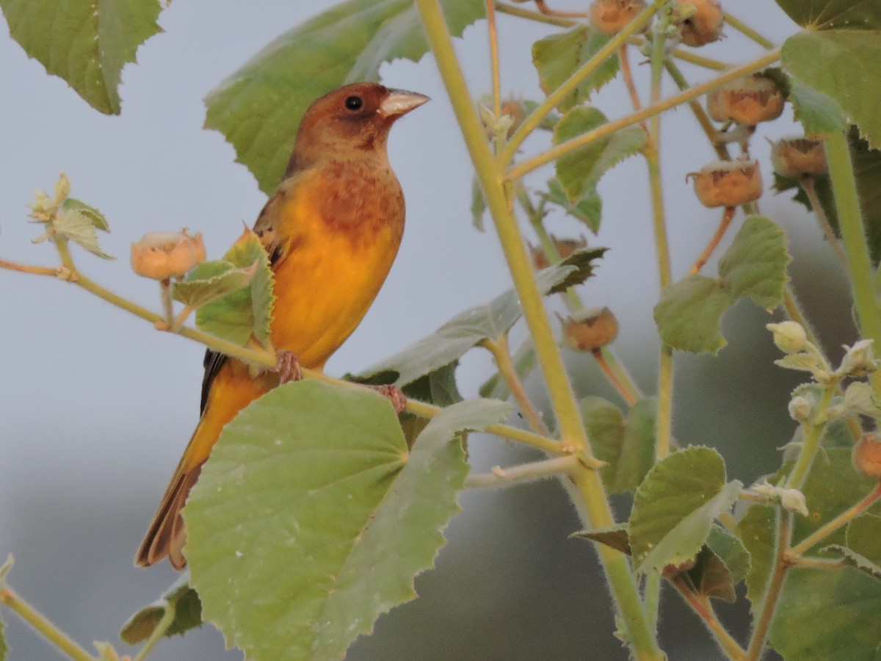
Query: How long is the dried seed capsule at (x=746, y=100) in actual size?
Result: It's about 2.1 cm long.
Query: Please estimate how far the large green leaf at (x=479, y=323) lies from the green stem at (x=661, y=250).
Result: 6.4 cm or so.
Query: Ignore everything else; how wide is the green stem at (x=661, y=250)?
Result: Around 0.4 cm, I'd say.
